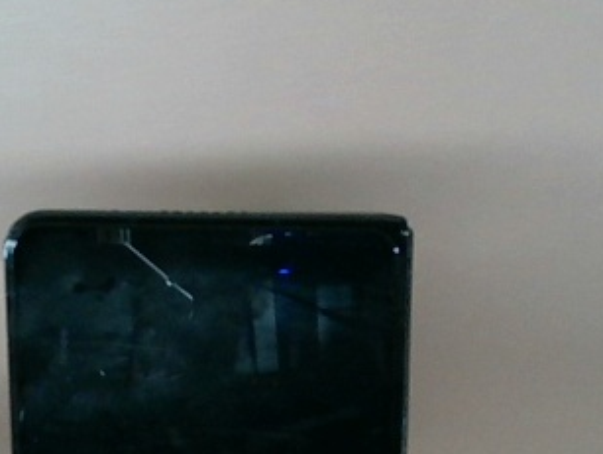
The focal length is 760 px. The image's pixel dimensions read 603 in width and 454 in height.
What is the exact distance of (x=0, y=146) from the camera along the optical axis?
27.5cm

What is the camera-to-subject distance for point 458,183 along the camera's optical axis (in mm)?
311

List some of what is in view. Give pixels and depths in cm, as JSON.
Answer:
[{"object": "long slim black slab phone", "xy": [207, 433], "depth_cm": 13.0}]

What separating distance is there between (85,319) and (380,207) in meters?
0.192

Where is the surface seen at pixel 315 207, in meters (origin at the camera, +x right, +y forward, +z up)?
(0.005, 0.302, 0.008)

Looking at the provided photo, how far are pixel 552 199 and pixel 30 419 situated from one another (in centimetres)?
24.6

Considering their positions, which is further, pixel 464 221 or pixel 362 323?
pixel 464 221

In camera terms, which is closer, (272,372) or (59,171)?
(272,372)

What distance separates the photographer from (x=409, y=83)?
11.77 inches

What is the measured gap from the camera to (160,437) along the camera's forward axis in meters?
0.130

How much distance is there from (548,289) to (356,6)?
0.143 m

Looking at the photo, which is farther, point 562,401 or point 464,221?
point 562,401

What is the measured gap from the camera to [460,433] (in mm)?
338

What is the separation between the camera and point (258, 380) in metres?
0.129

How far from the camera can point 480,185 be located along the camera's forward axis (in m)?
0.313

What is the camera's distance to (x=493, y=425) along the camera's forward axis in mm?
339

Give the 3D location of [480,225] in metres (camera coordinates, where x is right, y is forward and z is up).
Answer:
(0.073, 0.317, 0.001)

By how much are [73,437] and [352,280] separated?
5.6 cm
